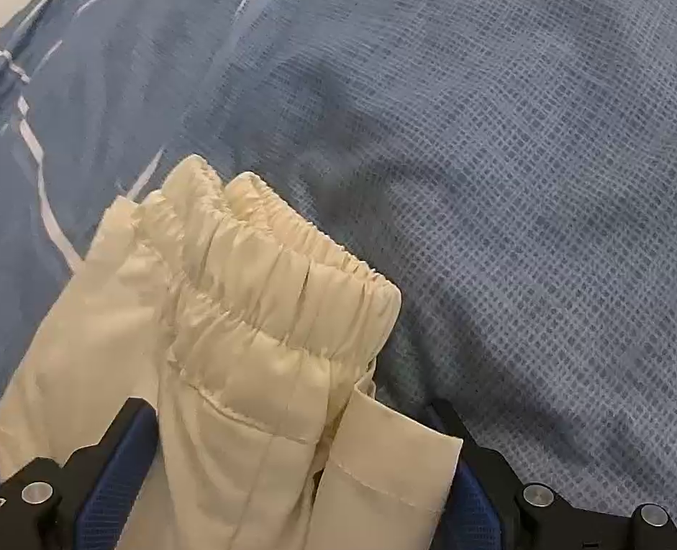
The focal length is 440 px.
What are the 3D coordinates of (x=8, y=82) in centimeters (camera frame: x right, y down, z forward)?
(-45.5, -27.9, 45.4)

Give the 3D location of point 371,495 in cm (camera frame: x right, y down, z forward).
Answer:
(0.8, 4.9, 9.0)

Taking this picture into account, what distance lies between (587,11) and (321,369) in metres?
0.132

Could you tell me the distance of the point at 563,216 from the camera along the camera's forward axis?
9.9cm

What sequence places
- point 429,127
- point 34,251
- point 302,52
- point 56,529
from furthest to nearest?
point 34,251 > point 302,52 > point 429,127 > point 56,529

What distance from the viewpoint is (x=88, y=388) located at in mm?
149

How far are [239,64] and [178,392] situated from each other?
148 millimetres

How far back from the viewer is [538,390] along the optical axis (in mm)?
91

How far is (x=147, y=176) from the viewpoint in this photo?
0.199 meters

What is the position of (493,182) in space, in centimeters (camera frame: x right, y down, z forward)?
(4.1, -2.4, 10.9)

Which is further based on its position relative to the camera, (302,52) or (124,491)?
(302,52)

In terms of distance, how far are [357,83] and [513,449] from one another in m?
0.119

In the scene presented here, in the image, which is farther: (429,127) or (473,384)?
(429,127)

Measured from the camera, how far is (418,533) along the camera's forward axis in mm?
87

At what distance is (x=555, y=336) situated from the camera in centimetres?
9.2

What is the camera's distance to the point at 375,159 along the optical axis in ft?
0.426

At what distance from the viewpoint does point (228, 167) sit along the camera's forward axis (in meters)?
0.173

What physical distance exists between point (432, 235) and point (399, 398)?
1.70 inches

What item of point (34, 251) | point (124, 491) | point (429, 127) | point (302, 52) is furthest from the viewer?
point (34, 251)

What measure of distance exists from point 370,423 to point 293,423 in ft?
0.059

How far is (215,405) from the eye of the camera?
10.4 cm

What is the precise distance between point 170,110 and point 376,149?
131 millimetres
